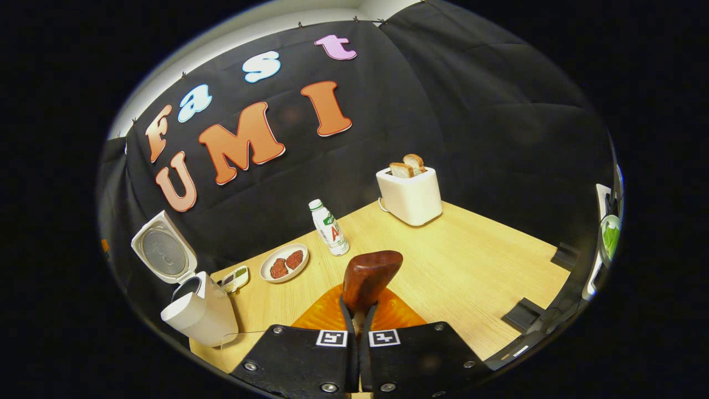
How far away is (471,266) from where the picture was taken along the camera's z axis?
0.290 m

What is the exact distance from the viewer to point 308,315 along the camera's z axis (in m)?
0.084

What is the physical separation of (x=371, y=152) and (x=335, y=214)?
1.189ft

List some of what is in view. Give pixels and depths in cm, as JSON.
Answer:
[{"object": "wooden spoon", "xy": [368, 278], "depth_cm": 8.4}]

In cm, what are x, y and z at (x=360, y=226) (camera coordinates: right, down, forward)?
(1.7, 9.0, 62.4)

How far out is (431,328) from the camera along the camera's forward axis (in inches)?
2.45

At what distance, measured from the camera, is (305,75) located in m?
0.573

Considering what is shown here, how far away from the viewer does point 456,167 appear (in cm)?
79.1

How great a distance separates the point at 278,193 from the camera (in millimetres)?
720

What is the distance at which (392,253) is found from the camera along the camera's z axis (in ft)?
0.313

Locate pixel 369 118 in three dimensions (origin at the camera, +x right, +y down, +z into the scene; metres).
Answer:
(0.062, -0.438, 0.720)

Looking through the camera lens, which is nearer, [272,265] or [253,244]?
[272,265]

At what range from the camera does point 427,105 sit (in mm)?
762

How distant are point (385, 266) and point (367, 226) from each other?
1.725 ft

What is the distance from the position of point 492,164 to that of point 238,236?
1.238 metres

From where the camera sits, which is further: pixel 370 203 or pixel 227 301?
pixel 370 203

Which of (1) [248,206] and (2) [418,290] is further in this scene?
(1) [248,206]

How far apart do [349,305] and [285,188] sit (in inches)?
27.94
